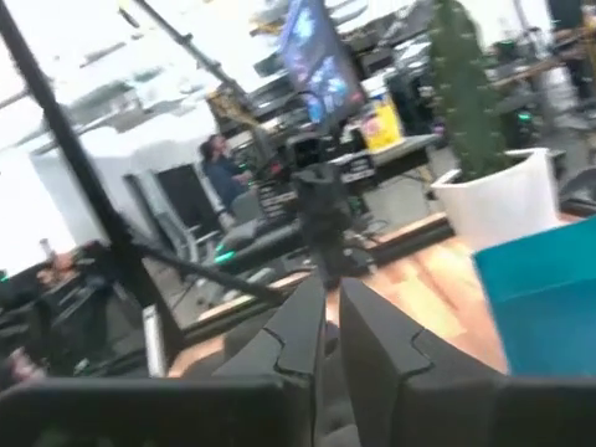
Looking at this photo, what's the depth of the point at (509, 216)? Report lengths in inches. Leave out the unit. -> 19.5
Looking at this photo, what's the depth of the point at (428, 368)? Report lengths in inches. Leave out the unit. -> 2.4
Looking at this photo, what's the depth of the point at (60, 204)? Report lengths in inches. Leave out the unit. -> 165.7
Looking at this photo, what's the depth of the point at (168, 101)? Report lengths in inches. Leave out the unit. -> 182.2
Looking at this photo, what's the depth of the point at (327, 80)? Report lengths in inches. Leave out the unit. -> 47.3
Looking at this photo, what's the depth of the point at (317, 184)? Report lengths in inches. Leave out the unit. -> 22.2
